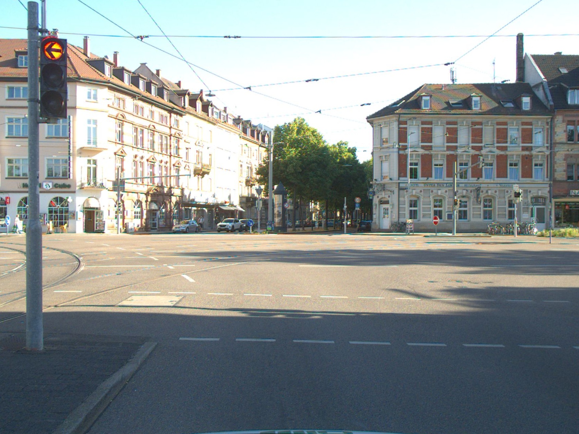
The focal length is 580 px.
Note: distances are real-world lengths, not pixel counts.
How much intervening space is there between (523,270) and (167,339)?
40.5ft

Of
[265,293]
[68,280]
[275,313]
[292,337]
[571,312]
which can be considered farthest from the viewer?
[68,280]

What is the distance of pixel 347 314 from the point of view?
8903 mm

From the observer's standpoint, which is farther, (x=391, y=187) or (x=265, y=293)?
(x=391, y=187)

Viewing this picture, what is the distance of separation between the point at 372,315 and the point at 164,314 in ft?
10.3

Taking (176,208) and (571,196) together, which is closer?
(571,196)

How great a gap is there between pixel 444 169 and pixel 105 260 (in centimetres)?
4604

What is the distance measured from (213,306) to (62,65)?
4.45 meters

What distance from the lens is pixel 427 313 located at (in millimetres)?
9286

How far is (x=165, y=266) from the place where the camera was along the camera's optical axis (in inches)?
628

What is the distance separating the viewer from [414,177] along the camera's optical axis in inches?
2298

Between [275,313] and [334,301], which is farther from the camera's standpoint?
[334,301]

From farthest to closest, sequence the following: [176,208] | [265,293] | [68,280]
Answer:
[176,208] > [68,280] > [265,293]

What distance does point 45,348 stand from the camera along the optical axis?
6132mm

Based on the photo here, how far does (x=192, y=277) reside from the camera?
13360 mm

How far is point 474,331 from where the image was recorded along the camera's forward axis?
25.8ft

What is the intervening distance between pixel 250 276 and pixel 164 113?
201 feet

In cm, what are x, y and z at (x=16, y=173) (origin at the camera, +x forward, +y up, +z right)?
(5664, 402, -2677)

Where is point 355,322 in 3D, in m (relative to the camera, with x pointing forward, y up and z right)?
(8.27, -1.43, 0.93)

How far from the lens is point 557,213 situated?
59257 mm

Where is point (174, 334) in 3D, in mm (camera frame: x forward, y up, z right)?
(7204, -1390, -1416)

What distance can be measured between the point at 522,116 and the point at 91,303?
186ft

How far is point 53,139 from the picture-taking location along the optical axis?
56.6m
